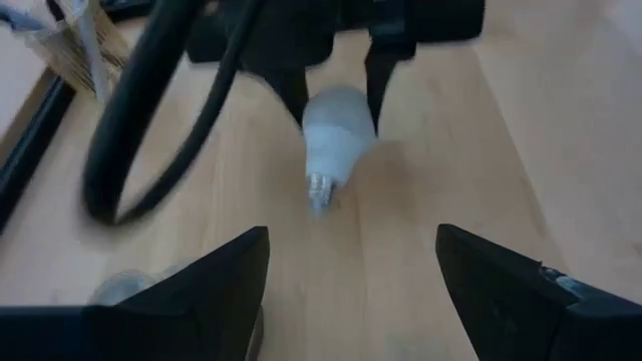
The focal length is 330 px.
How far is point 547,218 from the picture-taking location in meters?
0.23

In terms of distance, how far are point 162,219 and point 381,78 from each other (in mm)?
220

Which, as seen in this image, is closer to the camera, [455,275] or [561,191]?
[455,275]

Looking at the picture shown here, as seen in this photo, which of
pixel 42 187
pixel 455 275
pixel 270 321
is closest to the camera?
pixel 455 275

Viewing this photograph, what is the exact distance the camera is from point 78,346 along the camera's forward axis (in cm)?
3.6

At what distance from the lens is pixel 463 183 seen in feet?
0.83

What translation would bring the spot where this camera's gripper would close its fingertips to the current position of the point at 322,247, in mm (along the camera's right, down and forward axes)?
(-11, 29, 136)

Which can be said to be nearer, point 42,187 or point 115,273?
point 115,273

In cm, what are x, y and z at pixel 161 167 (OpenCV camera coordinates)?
(-16.0, -1.5, 31.8)

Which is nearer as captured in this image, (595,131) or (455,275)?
(455,275)

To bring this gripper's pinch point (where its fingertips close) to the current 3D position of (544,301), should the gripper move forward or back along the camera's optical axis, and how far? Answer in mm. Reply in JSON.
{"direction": "back", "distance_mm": 48}

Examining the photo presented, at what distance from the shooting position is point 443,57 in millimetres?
327

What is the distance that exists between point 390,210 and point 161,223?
19.8 cm

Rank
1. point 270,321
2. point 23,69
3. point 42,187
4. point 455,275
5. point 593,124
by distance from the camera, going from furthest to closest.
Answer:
point 23,69 > point 42,187 > point 593,124 > point 270,321 > point 455,275

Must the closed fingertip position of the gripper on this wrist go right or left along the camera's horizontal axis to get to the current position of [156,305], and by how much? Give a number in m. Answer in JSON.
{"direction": "left", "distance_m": 0.040}

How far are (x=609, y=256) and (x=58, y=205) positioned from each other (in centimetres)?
45.9

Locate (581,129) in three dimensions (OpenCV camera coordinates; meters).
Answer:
(0.208, -0.043, 0.259)

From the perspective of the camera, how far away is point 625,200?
0.737 feet

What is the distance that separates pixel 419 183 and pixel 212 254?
20.8 centimetres

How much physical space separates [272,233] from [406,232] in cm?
10.4

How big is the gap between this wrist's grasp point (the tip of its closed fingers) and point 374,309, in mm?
128

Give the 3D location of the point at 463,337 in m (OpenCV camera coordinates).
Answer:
(0.087, 0.095, 0.199)

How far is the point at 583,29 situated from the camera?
1.030ft

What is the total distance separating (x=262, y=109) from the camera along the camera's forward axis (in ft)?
1.10

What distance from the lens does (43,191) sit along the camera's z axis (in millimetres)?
330

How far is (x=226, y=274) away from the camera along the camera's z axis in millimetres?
71

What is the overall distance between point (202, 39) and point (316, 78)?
16.0cm
